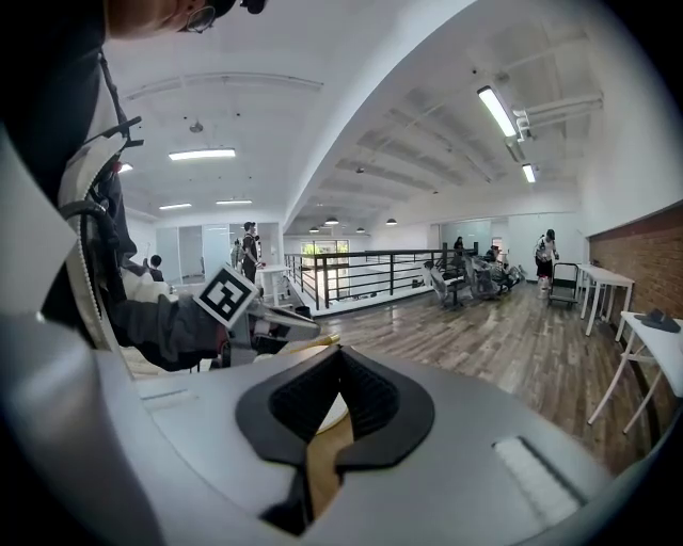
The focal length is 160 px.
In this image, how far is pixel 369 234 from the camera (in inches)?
249.17

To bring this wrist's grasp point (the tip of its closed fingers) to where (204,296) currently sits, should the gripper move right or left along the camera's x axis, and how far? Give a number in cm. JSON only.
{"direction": "left", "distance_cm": 17.2}

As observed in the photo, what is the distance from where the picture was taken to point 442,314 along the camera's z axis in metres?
2.318

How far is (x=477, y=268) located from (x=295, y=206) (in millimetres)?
4078

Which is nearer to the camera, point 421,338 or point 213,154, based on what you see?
point 421,338

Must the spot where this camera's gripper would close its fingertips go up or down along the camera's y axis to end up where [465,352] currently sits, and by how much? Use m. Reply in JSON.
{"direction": "down", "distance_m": 0.836}

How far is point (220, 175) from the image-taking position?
155.90 inches

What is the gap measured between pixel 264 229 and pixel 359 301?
4.919 metres

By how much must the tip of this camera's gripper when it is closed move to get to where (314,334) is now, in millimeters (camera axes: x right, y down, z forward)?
(-39, 57, 142)

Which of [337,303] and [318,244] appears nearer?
[337,303]

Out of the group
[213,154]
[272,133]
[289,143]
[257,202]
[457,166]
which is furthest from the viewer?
[257,202]

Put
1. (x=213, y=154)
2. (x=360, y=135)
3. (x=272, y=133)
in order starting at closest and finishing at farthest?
(x=360, y=135) → (x=213, y=154) → (x=272, y=133)

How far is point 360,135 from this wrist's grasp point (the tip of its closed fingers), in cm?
174.8

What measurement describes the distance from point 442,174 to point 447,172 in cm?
20.1

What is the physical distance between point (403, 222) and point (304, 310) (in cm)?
565.5

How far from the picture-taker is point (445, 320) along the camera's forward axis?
208.6 centimetres

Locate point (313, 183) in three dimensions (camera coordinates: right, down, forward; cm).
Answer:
(-46.0, -131.0, 236.3)

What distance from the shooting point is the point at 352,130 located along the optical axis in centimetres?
117.8

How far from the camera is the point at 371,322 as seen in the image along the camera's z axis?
226.9 centimetres

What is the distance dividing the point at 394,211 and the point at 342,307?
5.196 meters

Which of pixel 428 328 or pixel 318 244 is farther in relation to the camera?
pixel 318 244

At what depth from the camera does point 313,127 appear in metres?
2.085

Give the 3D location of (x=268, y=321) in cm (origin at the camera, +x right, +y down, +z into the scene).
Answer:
(-10.9, 8.1, 21.8)

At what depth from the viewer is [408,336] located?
70.88 inches

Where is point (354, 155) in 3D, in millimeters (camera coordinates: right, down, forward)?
(331, -2963, 3770)

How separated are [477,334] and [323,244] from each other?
5.357 metres

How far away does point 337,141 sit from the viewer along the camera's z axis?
4.392ft
